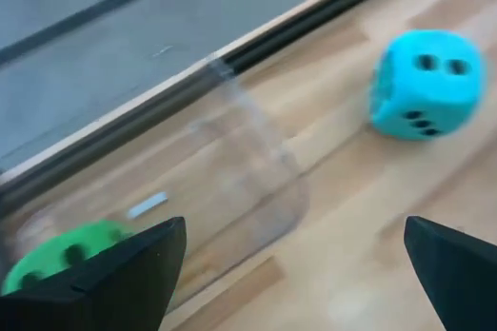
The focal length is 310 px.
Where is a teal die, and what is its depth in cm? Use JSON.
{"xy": [428, 86], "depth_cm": 26.8}
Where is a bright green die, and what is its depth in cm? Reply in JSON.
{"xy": [81, 243], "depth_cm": 21.9}
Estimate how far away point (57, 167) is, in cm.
30.5
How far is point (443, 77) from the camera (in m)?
0.270
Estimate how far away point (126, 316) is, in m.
0.070
